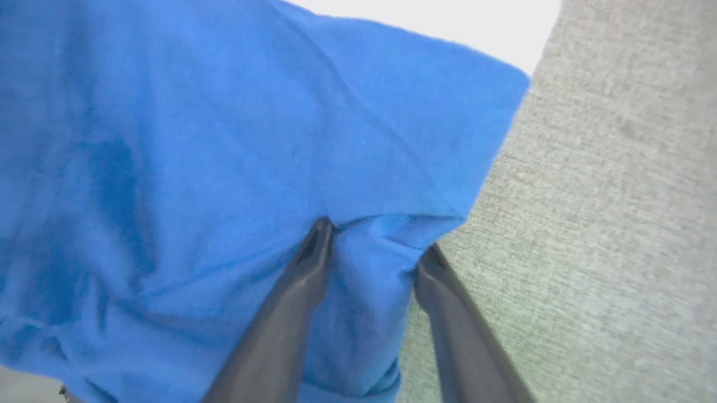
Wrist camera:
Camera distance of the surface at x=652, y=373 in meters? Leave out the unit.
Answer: 0.085
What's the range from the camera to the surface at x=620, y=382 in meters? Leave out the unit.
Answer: 0.086
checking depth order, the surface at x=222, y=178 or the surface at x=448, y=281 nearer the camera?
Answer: surface at x=448, y=281
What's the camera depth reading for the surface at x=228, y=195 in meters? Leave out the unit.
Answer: 0.103
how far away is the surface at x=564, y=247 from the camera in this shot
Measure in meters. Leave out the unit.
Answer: 0.090
